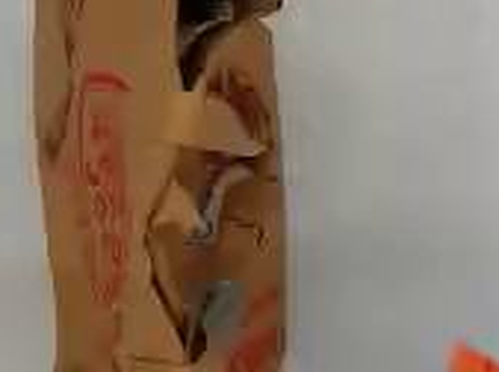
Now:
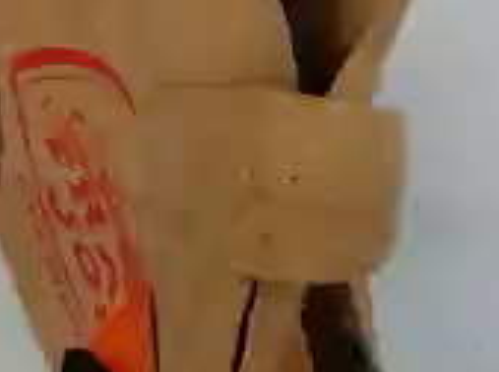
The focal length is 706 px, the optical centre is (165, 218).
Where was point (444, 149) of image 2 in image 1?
[411, 198]
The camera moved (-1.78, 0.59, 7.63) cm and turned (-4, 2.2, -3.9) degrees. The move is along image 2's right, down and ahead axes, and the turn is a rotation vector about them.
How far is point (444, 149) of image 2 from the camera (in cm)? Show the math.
Match in image 1: (411, 198)
Lens distortion: small
Without the rotation = (411, 198) rotated by (4, -2.2, 3.9) degrees = (384, 165)
Shift in x = 384 − 444 = -60 px
Pixels from centre = 384 − 165 = 219 px
Depth = (focal length × move right − pixels from centre × move ahead) / shift = (706 × (-1.78) − 219 × 7.63) / (-60) = (-1256.68 − 1670.97) / (-60) = -2927.65 / (-60) = 48.8 cm
